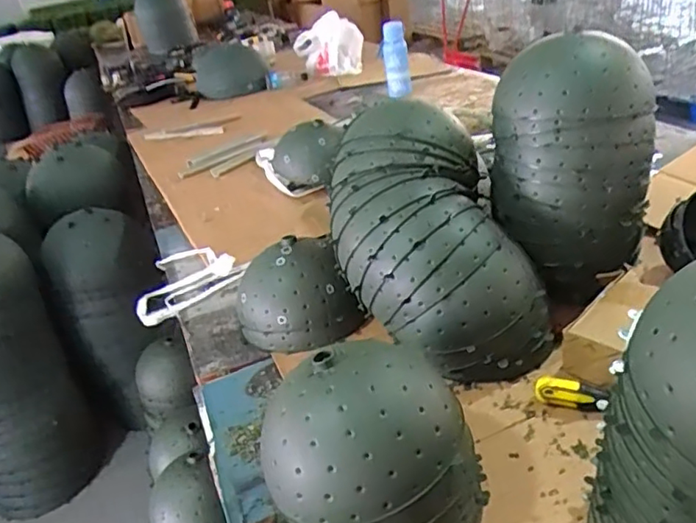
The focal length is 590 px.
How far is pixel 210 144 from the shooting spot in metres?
2.06

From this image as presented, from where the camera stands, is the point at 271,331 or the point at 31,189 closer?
the point at 271,331

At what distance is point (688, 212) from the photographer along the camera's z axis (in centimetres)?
84.3

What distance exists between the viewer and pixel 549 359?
788 mm

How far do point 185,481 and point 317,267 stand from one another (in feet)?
1.67

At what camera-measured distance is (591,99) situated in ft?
2.36

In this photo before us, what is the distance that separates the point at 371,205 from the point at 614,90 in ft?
1.07

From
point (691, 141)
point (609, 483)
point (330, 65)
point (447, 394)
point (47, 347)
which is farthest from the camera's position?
point (330, 65)

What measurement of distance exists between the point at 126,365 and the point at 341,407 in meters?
1.51

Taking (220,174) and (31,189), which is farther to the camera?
(31,189)

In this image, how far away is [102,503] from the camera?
1761mm

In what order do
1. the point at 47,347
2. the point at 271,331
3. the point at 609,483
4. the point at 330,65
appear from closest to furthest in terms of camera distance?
the point at 609,483 → the point at 271,331 → the point at 47,347 → the point at 330,65

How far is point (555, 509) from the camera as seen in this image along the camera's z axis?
23.78 inches

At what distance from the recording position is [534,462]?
0.66 m

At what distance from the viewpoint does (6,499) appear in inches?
67.66

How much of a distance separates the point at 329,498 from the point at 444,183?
43.5 cm

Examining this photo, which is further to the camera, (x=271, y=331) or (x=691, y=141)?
(x=691, y=141)

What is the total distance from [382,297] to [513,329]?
169 millimetres

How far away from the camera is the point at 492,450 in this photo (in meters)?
0.68

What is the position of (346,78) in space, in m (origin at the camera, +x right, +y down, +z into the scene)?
(-0.007, -0.740, 2.405)

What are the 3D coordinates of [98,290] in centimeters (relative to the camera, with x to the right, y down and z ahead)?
(-75.5, 8.8, 179.6)

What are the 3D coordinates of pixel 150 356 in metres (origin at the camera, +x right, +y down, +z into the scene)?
(-0.522, 0.252, 1.568)

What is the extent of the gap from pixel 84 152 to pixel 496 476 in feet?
6.49
